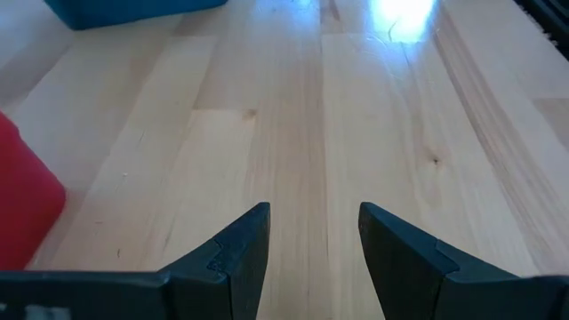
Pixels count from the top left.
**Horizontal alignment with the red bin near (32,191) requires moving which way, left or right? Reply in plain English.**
The red bin? left.

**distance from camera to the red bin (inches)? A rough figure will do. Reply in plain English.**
Roughly 6 in.

